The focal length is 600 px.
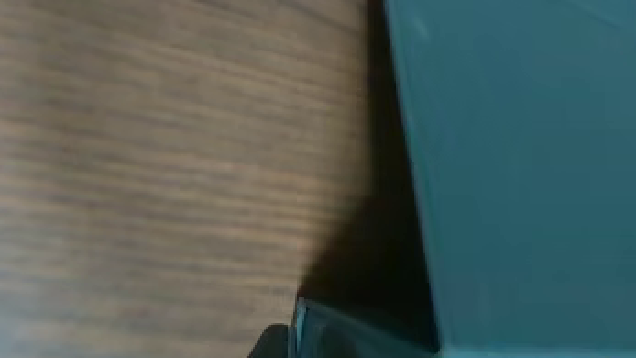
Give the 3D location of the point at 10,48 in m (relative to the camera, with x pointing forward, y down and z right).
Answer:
(0.178, -0.040, -0.095)

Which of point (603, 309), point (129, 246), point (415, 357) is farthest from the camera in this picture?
point (603, 309)

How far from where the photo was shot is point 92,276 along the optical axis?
0.197 meters

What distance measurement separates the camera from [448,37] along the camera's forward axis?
0.234 metres

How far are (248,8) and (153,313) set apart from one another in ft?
0.378

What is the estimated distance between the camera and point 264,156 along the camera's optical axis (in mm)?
227

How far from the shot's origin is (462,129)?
216mm

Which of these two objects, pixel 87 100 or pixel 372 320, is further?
pixel 372 320

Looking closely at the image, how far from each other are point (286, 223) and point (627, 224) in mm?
146

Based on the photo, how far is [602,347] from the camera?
0.704 feet

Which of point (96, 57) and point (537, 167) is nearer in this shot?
point (96, 57)

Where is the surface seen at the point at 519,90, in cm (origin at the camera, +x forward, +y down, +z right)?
(25.0, -3.7, 8.4)

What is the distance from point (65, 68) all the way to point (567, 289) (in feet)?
0.615

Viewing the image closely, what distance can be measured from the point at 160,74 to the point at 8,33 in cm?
4.9

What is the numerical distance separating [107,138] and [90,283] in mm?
48

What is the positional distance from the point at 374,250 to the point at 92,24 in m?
0.144

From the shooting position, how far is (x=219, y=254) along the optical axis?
0.221 meters

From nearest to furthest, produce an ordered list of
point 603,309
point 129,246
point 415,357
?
point 415,357 → point 129,246 → point 603,309

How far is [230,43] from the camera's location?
8.52 inches

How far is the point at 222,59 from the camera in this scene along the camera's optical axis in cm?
21.6

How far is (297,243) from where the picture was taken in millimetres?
238

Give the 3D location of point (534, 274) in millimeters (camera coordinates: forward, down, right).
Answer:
(208, 32, 74)
